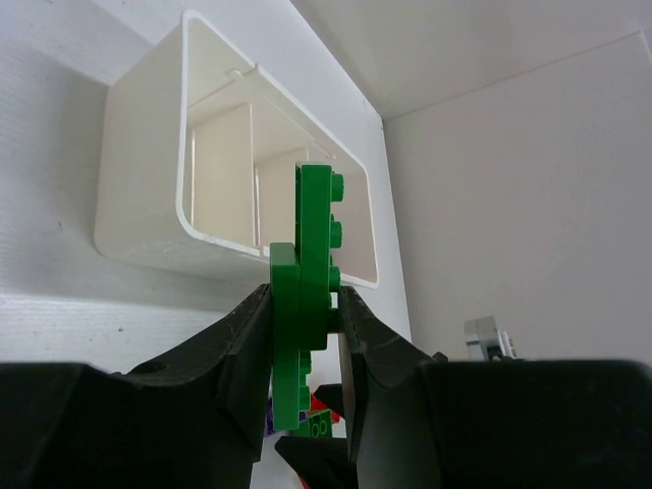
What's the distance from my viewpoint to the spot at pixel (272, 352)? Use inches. It's roughly 5.4in from the lens.
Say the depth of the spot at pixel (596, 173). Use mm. The spot at pixel (596, 173) sits about 733mm away.
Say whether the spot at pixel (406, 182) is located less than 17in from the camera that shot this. no
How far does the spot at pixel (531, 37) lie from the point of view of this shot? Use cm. Roughly 72.1cm.
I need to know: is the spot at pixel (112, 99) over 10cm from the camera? yes
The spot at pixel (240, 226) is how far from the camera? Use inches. It's roughly 11.4in from the lens.
